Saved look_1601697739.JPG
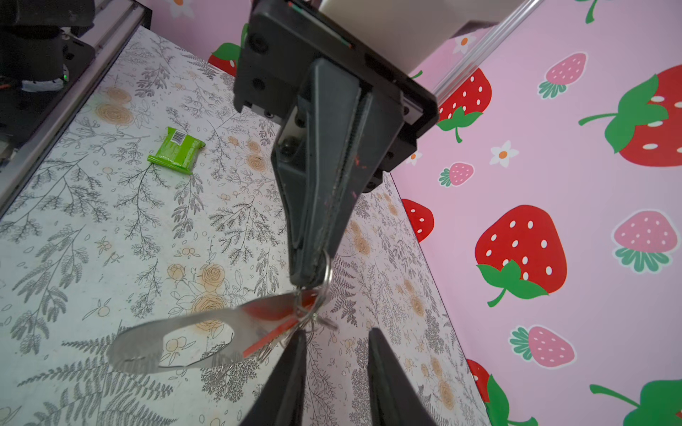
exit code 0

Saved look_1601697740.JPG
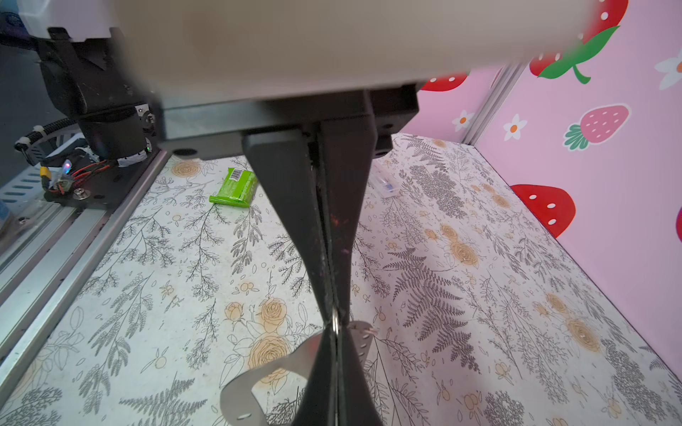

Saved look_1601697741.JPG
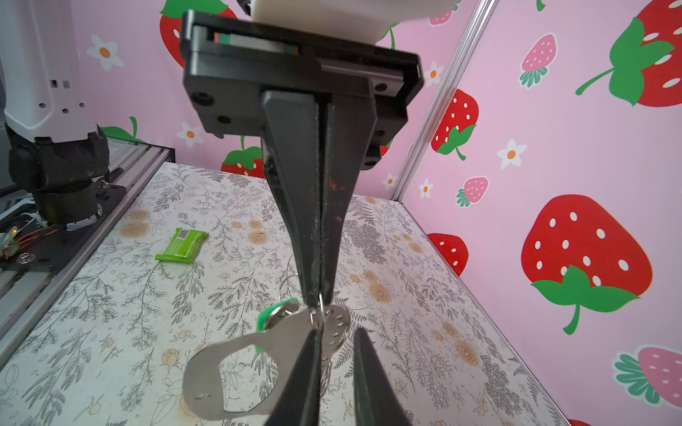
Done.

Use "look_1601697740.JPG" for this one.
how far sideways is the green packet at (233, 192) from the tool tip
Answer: 0.143 meters to the left
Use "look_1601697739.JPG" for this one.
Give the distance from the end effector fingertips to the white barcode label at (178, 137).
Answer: 0.385 meters
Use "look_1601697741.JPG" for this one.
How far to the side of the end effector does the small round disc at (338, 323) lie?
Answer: 0.002 meters to the right
